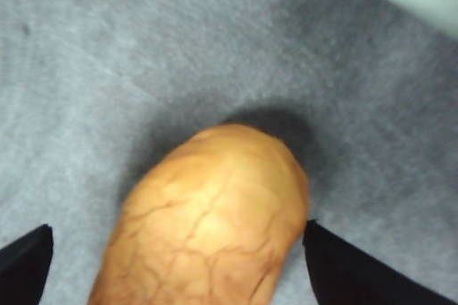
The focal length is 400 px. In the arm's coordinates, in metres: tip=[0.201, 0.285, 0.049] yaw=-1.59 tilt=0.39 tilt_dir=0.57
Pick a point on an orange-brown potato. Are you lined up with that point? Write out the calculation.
Orange-brown potato: at (198, 239)
Where the gripper would land: (181, 236)
Gap right in the picture ≈ 0.008 m
Gap up in the picture ≈ 0.005 m
Picture right, in the arm's axes = (cos(yaw), sin(yaw)) = (cos(-1.59), sin(-1.59)) = (-0.019, -1.000)
Picture up, in the arm's axes = (-sin(yaw), cos(yaw)) = (1.000, -0.019)
Move = gap right × picture right + gap up × picture up = 0.008 × (-0.019, -1.000) + 0.005 × (1.000, -0.019) = (0.005, -0.008) m
Target = tip + move = (0.201, 0.285) + (0.005, -0.008) = (0.206, 0.277) m
Length of the move = √(0.005² + (-0.008)²) = 0.009 m
Lined up (within 0.02 m)? 0.009 < 0.02, so yes
